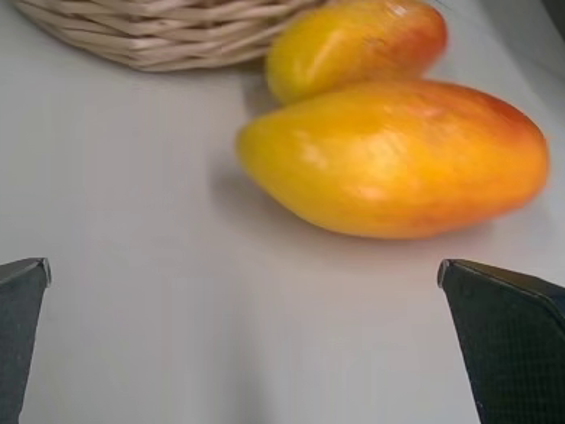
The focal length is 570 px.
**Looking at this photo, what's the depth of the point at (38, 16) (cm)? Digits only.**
26

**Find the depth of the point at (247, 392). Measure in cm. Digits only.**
18

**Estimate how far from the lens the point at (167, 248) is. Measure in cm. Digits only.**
21

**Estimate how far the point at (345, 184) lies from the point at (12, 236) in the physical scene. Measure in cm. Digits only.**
12

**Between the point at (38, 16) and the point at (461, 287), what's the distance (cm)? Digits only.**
24

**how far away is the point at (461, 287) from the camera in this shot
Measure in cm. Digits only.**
10

